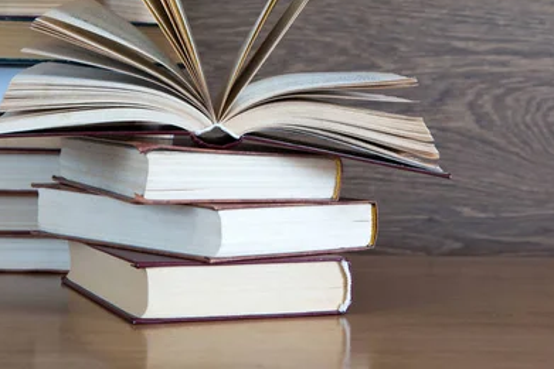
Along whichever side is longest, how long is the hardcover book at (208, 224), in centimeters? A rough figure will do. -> ~20 cm.
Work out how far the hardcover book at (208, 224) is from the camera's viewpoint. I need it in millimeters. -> ~970 mm.
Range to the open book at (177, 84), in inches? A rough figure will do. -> ~40 in.
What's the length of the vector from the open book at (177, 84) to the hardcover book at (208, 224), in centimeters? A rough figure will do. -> ~9 cm.
